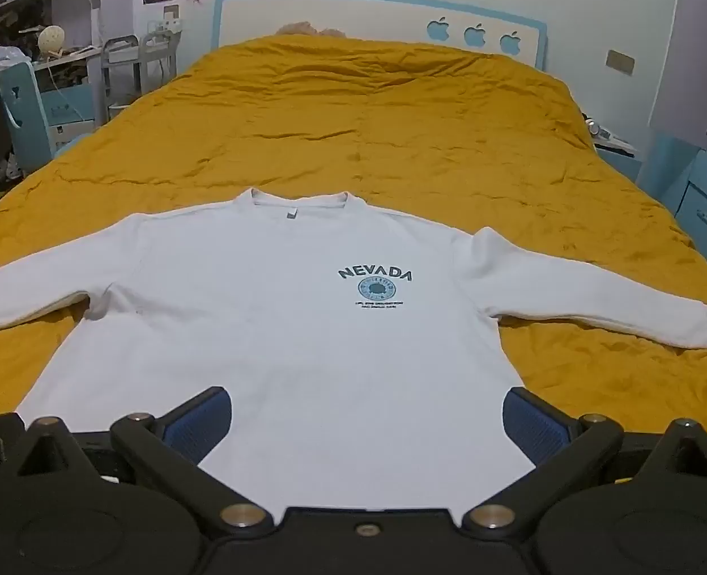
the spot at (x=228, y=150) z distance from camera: 92.4 cm
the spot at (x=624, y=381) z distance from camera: 39.4 cm
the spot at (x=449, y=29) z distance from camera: 165.0 cm
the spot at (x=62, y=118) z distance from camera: 160.7 cm
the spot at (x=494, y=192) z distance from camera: 80.6 cm
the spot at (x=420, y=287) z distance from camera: 53.9 cm
